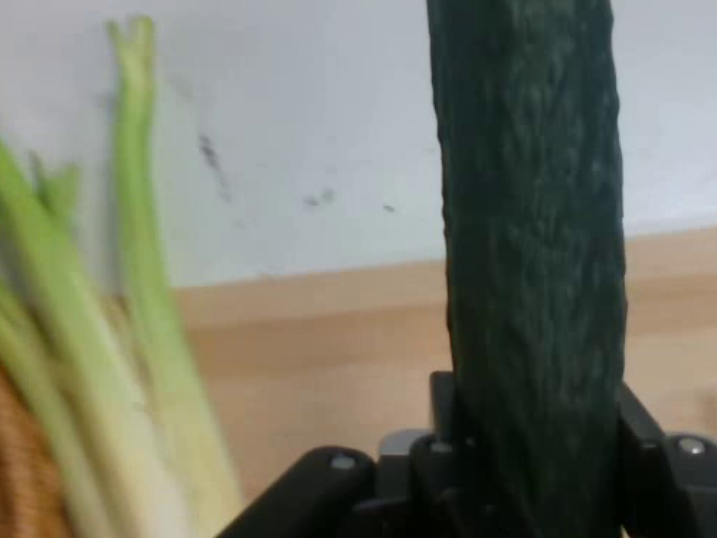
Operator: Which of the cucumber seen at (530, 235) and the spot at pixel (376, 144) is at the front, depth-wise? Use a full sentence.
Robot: Depth-wise, of the cucumber seen at (530, 235) and the spot at pixel (376, 144), the nearer is the cucumber seen at (530, 235).
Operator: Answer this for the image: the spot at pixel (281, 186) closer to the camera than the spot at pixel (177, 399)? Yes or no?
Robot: no
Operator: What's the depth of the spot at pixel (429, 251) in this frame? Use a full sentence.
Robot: The picture puts the spot at pixel (429, 251) at a depth of 16.0 inches.
